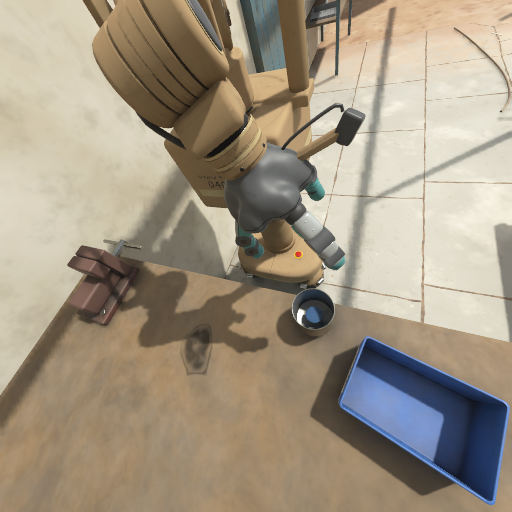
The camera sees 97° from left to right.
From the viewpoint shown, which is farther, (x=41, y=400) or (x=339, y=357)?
(x=41, y=400)

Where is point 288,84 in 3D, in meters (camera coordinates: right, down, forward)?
(0.083, -0.438, 0.572)

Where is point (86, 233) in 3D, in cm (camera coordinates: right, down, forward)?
(-54.0, -7.2, 71.3)

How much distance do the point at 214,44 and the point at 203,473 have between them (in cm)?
53.9

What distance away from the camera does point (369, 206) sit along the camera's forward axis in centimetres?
151.6

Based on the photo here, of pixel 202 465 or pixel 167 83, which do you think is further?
pixel 202 465

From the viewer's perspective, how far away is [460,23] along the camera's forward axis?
2.266 metres

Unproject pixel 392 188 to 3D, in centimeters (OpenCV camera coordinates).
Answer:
(93.6, -46.3, 153.6)

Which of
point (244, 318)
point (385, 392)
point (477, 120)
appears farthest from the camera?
point (477, 120)

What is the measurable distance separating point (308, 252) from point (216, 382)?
0.873 metres

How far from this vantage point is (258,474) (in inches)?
13.47

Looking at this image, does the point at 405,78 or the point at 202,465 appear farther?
the point at 405,78

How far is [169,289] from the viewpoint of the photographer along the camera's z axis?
560 millimetres

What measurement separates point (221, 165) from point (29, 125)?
0.683 meters

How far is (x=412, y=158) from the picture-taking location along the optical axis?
1612 millimetres

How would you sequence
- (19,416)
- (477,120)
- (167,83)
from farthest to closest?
1. (477,120)
2. (19,416)
3. (167,83)

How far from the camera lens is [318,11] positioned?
2252mm

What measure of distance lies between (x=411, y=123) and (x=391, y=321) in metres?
2.071

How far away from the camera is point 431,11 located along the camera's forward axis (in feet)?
8.315

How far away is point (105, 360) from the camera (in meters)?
0.511

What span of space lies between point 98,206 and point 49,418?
57.5cm

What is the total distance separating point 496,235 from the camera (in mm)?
1211

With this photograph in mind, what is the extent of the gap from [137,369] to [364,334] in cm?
46.4
